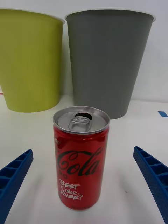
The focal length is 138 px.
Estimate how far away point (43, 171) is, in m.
0.199
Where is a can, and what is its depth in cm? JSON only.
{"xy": [81, 157], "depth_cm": 11.3}
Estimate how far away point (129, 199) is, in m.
0.164
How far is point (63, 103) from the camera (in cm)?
45.2
